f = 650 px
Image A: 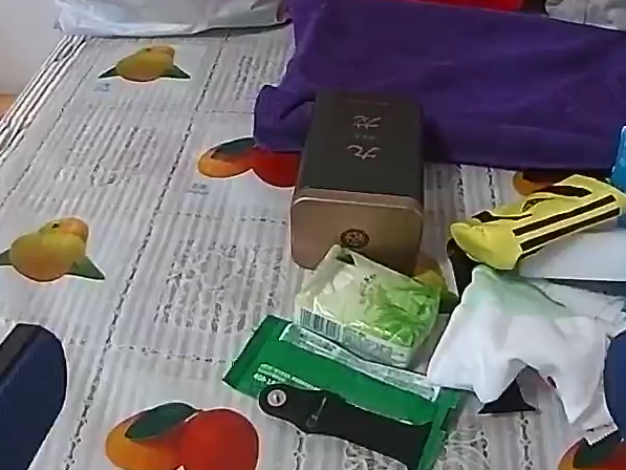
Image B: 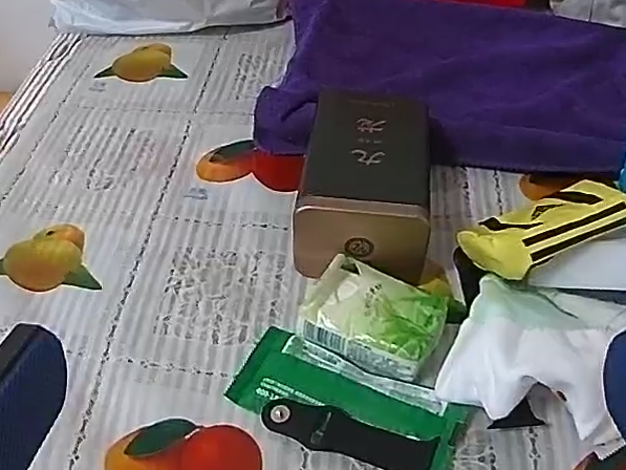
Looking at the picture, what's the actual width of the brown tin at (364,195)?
about 77 mm

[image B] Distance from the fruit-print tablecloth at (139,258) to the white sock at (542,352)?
about 262 mm

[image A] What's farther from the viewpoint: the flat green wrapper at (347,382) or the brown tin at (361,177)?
the brown tin

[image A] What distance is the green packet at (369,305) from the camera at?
about 358 mm

